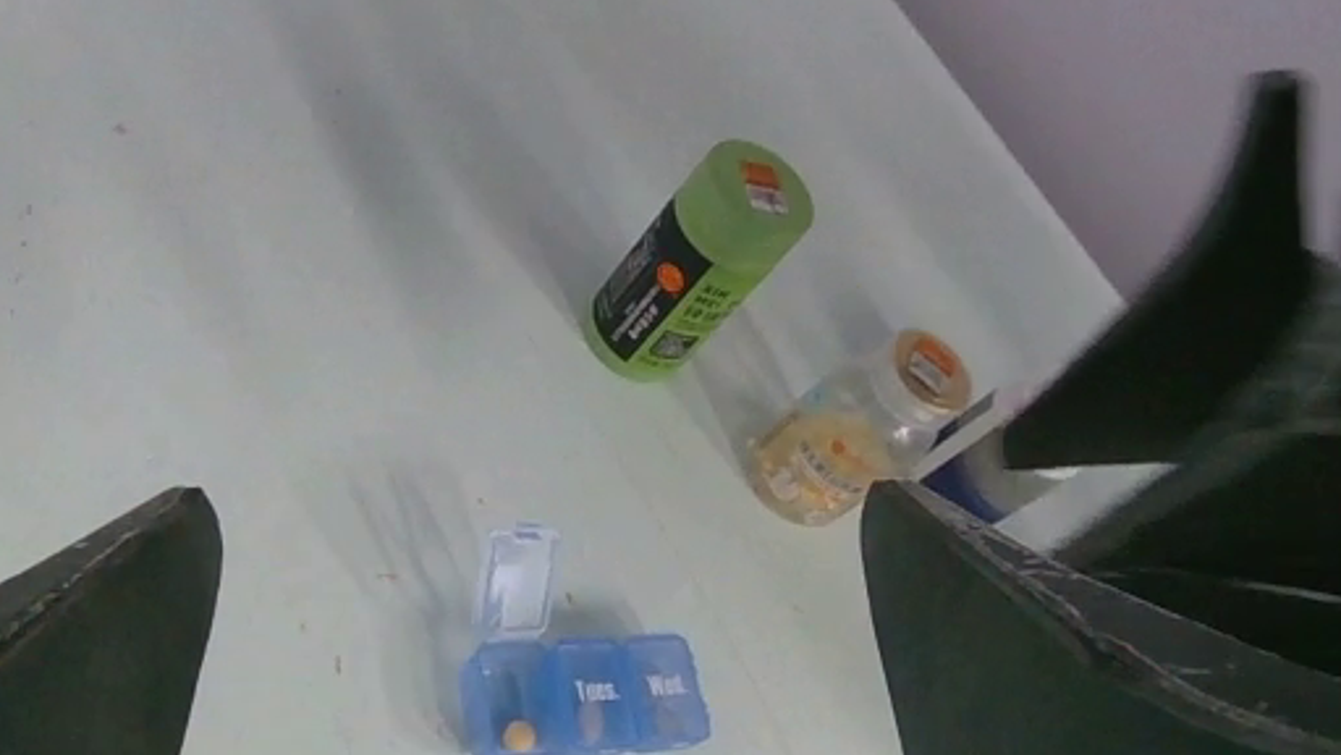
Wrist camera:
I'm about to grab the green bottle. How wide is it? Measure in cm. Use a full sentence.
The green bottle has a width of 4.7 centimeters.

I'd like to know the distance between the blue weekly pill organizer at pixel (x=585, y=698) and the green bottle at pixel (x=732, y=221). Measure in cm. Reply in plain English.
Straight-line distance, the blue weekly pill organizer at pixel (x=585, y=698) to the green bottle at pixel (x=732, y=221): 18.2 centimeters.

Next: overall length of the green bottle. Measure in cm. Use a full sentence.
The length of the green bottle is about 11.4 centimeters.

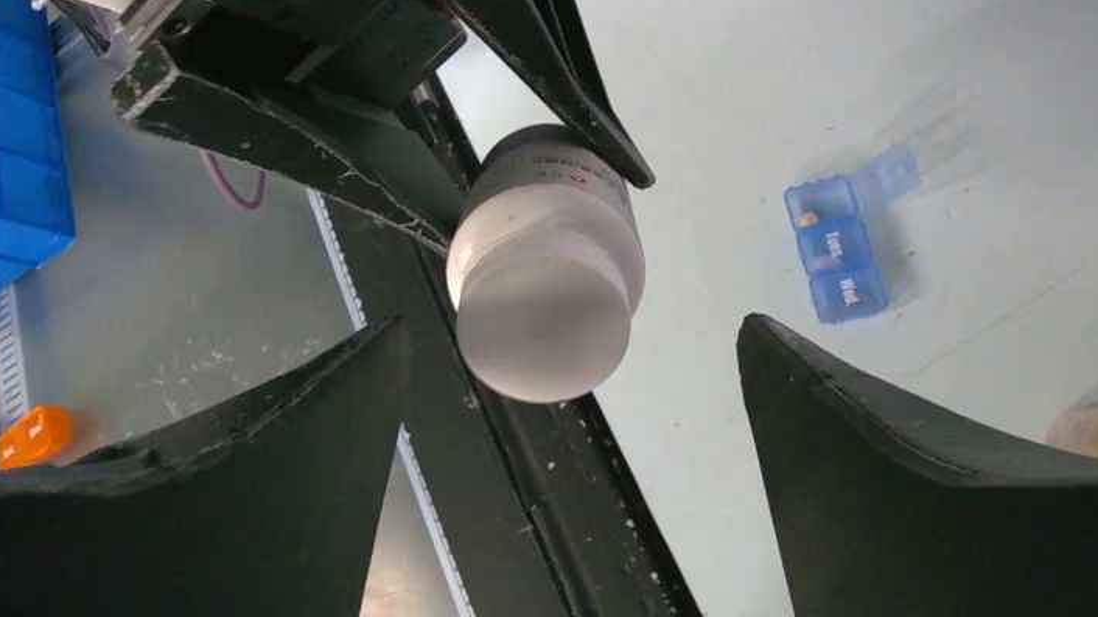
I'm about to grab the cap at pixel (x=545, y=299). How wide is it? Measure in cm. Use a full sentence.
The cap at pixel (x=545, y=299) has a width of 3.7 centimeters.

